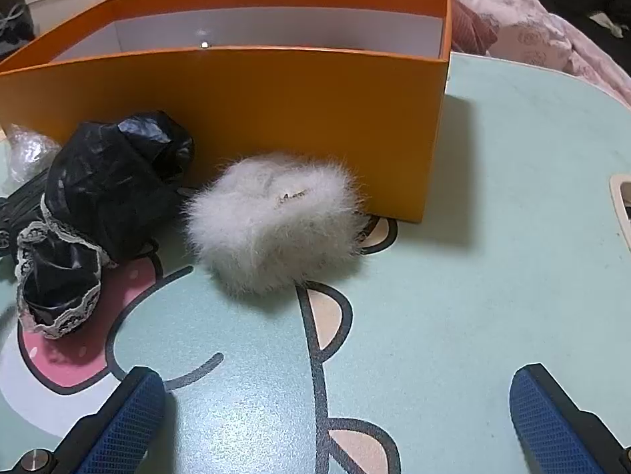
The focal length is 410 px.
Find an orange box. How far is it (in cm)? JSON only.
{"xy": [231, 113], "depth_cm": 13.2}
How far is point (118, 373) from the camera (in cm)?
11.2
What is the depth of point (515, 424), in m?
0.101
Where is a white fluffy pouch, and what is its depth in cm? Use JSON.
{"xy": [275, 223], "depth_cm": 12.0}
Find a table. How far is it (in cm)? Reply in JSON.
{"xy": [505, 266], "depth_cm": 14.1}
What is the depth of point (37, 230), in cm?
11.5
